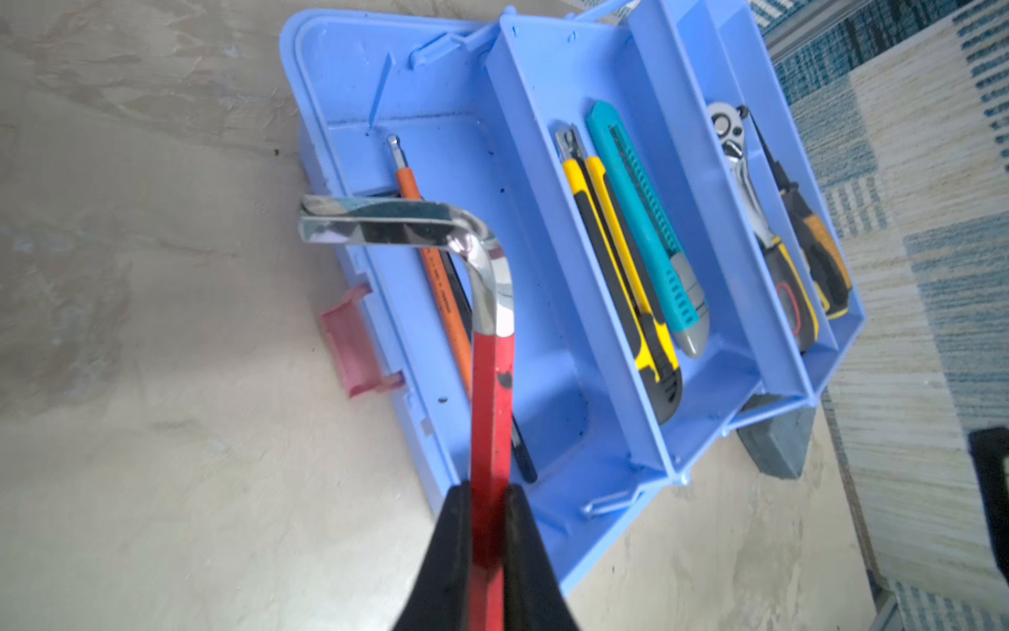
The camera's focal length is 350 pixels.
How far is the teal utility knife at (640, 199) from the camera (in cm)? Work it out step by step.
Real size ≈ 15.7 cm
Edges: (599, 101), (703, 350)
Apparent size = √((703 - 599)² + (350 - 101)²) = 270 px
Distance from the camera = focal length × real size / apparent size = 350 × 15.7 / 270 = 20.4 cm
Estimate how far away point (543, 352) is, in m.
0.264
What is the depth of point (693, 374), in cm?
23.1
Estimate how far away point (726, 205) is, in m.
0.191
